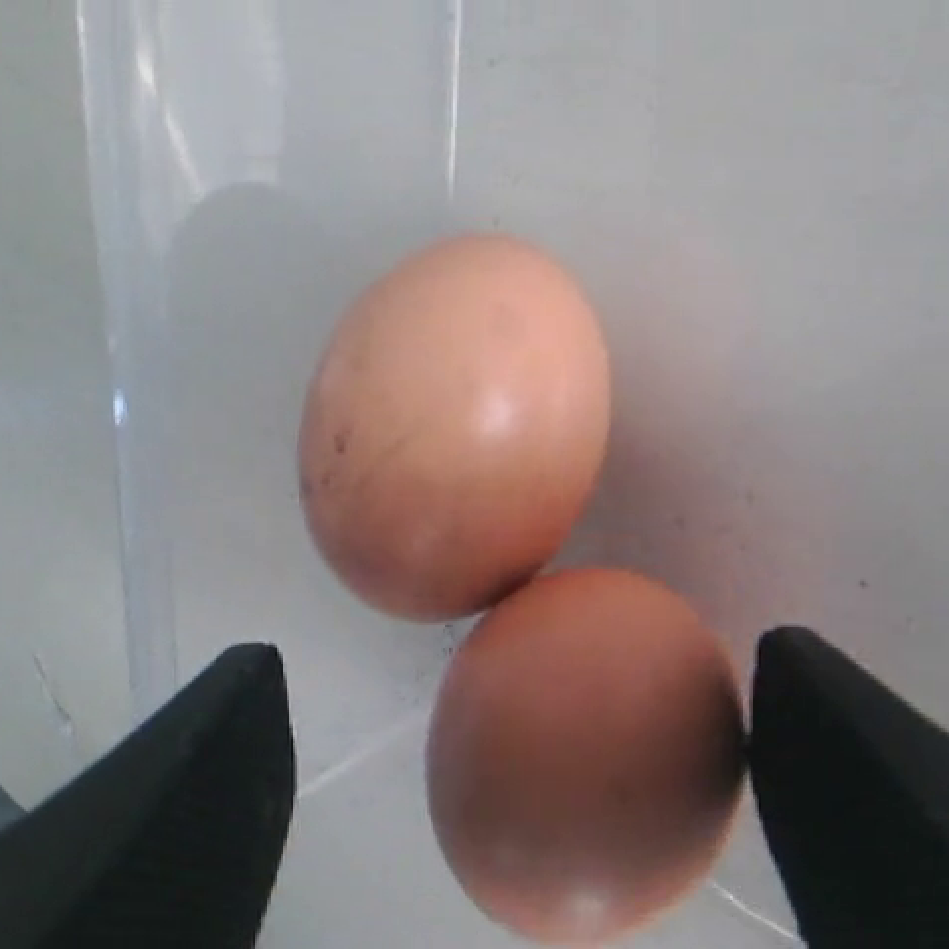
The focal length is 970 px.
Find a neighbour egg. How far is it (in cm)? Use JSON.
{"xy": [453, 428], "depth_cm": 11.8}
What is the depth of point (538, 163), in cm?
15.3
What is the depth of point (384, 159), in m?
0.17
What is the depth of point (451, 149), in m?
0.16
